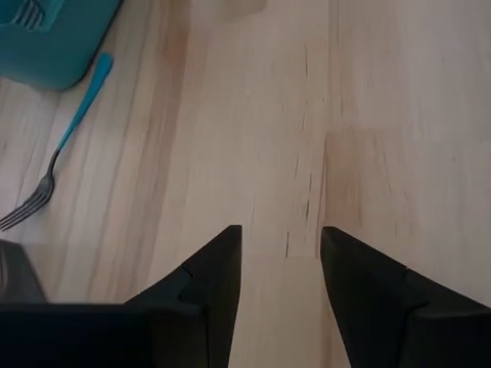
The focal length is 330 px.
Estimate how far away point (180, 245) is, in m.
0.21
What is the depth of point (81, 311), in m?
0.04
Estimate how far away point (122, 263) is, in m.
0.23
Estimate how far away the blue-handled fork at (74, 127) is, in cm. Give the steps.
Real span ≈ 16.0 cm
Opposite edges: (13, 226), (111, 69)
Apparent span = √((111 − 13)² + (226 − 69)²) = 185 px
Depth = focal length × real span / apparent span = 330 × 16.0 / 185 = 28.5 cm
